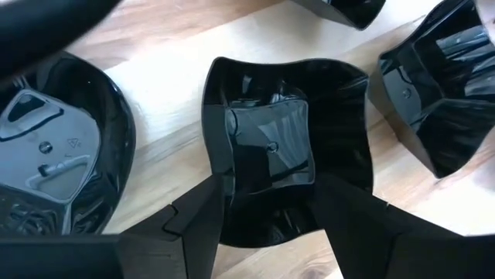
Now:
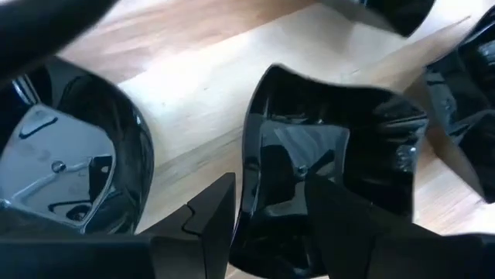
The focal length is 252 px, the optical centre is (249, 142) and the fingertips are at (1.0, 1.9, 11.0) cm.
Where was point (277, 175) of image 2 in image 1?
[249, 156]
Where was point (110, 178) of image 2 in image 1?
[94, 160]
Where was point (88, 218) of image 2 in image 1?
[73, 196]
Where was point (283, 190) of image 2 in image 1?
[258, 168]
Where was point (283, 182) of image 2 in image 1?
[257, 161]
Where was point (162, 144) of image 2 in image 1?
[143, 127]
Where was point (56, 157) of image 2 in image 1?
[44, 139]
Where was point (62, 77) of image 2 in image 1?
[47, 61]
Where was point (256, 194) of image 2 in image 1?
[233, 177]
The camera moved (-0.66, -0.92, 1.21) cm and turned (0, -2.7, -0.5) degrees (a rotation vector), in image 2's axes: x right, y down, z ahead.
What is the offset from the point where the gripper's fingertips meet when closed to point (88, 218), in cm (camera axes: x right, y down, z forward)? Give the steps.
Match in image 1: (73, 196)
Lens distortion: small
With the camera's turn undone = (73, 196) rotated by (0, 2.7, 0.5) degrees = (90, 193)
Shift in y = 193 − 218 = -25 px
Pixels from centre = 193 − 142 = 51 px
Depth = (focal length × move down − pixels from centre × move ahead) / shift = (252 × (-0.92) − 51 × 1.21) / (-25) = (-231.84 − 61.71) / (-25) = -293.55 / (-25) = 11.7 cm
Right of the camera = (x − centre x) × depth / focal length = (88 − 249) × 11.7 / 252 = -7.5 cm
Down from the camera = (y − centre y) × depth / focal length = (218 − 142) × 11.7 / 252 = 3.5 cm
Offset = (right, down, depth) − fingertips = (-7.5, 3.5, 11.7) − (1.0, 1.9, 11.0) = (-8.5, 1.6, 0.7) cm
Between the fingers? no
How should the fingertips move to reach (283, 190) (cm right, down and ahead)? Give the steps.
Match in image 1: (258, 168)
Lens distortion: small
With the camera's turn undone = (258, 168) rotated by (0, 2.7, 0.5) degrees = (270, 168)
Shift in y = 168 − 190 = -22 px
Pixels from centre = 168 − 142 = 26 px
Depth = (focal length × move down − pixels from centre × move ahead) / shift = (252 × (-0.92) − 26 × 1.21) / (-22) = (-231.84 − 31.46) / (-22) = -263.3 / (-22) = 12.0 cm
Right of the camera = (x − centre x) × depth / focal length = (283 − 249) × 12.0 / 252 = 1.6 cm
Down from the camera = (y − centre y) × depth / focal length = (190 − 142) × 12.0 / 252 = 2.3 cm
Offset = (right, down, depth) − fingertips = (1.6, 2.3, 12.0) − (1.0, 1.9, 11.0) = (0.6, 0.4, 1.0) cm
Between the fingers? maybe
